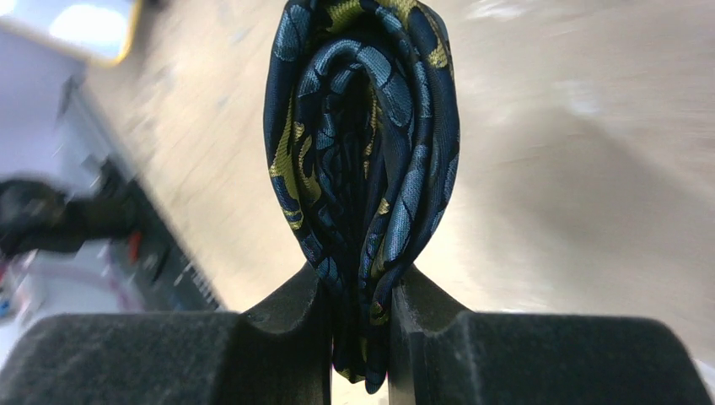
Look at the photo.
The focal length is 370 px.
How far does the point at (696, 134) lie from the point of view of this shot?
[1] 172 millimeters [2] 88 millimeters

[1]

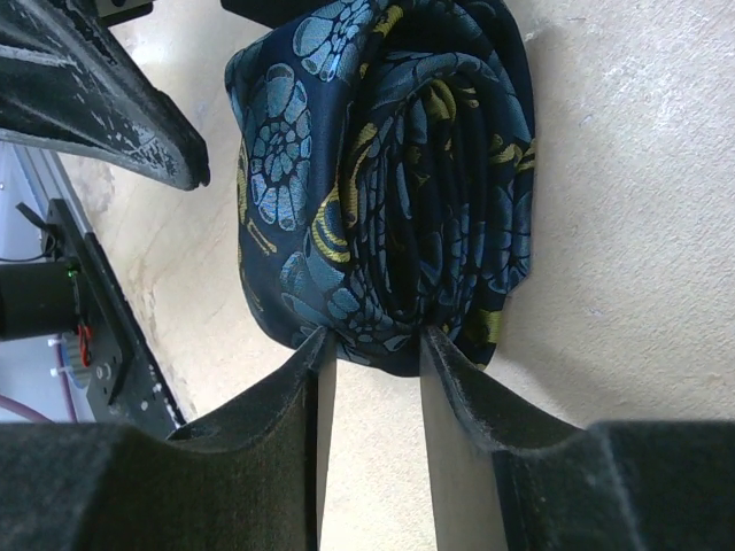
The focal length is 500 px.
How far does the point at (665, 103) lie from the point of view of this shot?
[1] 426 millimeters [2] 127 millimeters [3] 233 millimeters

[2]

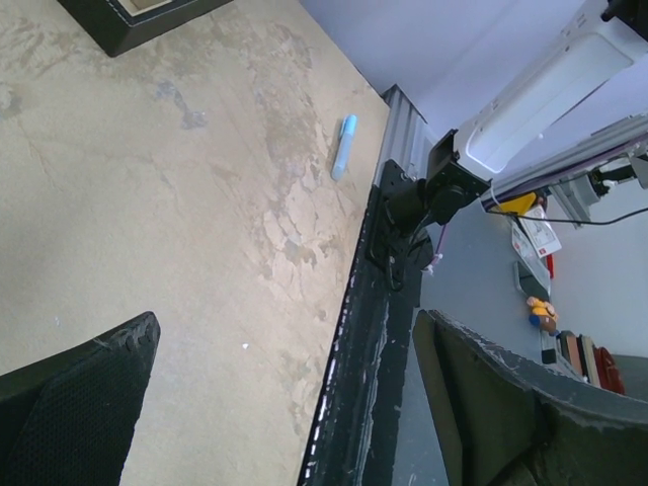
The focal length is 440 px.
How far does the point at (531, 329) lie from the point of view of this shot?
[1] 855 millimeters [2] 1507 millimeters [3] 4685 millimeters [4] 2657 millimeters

[1]

